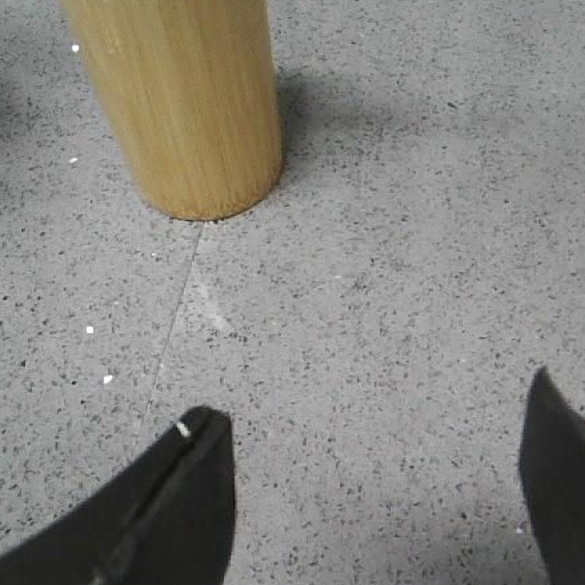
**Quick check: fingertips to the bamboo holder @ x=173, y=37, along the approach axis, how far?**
16.1 centimetres

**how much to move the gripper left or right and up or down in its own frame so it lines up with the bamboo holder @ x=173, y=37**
7.4 centimetres left / 6.5 centimetres up

